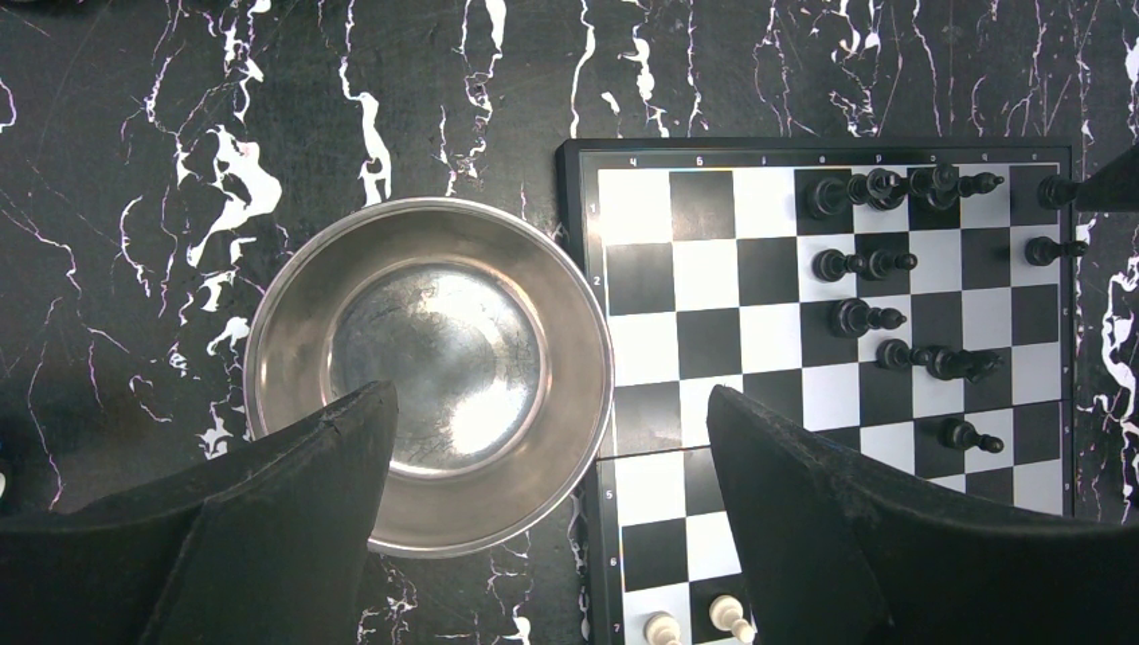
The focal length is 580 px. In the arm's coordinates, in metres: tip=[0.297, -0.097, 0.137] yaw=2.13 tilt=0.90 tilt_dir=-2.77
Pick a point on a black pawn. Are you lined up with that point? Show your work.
Black pawn: pixel (1041, 249)
Going straight down, the gripper lands at: (496, 367)
Offset right in the image ~ 0.282 m
Offset up in the image ~ 0.060 m
Image right, in the arm's axes = (cos(yaw), sin(yaw)) = (cos(2.13), sin(2.13)) = (-0.531, 0.848)
Image up, in the arm's axes = (-sin(yaw), cos(yaw)) = (-0.848, -0.531)
Move = offset right * image right + offset up * image up = 0.282 * (-0.531, 0.848) + 0.060 * (-0.848, -0.531) = (-0.201, 0.207) m
Target = tip + move = (0.297, -0.097) + (-0.201, 0.207) = (0.096, 0.110) m
Length of the move = sqrt((-0.201)**2 + 0.207**2) = 0.289 m
Lined up (within 0.02 m)? 0.289 >= 0.02, so no
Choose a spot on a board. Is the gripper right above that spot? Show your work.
Board: pixel (693, 241)
Going straight down, the gripper lands at: (496, 367)
Offset right in the image ~ 0.088 m
Offset up in the image ~ 0.057 m
Image right, in the arm's axes = (cos(yaw), sin(yaw)) = (cos(2.13), sin(2.13)) = (-0.531, 0.848)
Image up, in the arm's axes = (-sin(yaw), cos(yaw)) = (-0.848, -0.531)
Move = offset right * image right + offset up * image up = 0.088 * (-0.531, 0.848) + 0.057 * (-0.848, -0.531) = (-0.095, 0.044) m
Target = tip + move = (0.297, -0.097) + (-0.095, 0.044) = (0.202, -0.053) m
Length of the move = sqrt((-0.095)**2 + 0.044**2) = 0.105 m
Lined up (within 0.02 m)? 0.105 >= 0.02, so no
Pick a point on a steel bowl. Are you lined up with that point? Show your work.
Steel bowl: pixel (429, 298)
Going straight down, the gripper lands at: (496, 367)
Offset right in the image ~ -0.029 m
Offset up in the image ~ 0.030 m
Image right, in the arm's axes = (cos(yaw), sin(yaw)) = (cos(2.13), sin(2.13)) = (-0.531, 0.848)
Image up, in the arm's axes = (-sin(yaw), cos(yaw)) = (-0.848, -0.531)
Move = offset right * image right + offset up * image up = -0.029 * (-0.531, 0.848) + 0.030 * (-0.848, -0.531) = (-0.010, -0.041) m
Target = tip + move = (0.297, -0.097) + (-0.010, -0.041) = (0.287, -0.138) m
Length of the move = sqrt((-0.010)**2 + (-0.041)**2) = 0.042 m
Lined up (within 0.02 m)? 0.042 >= 0.02, so no
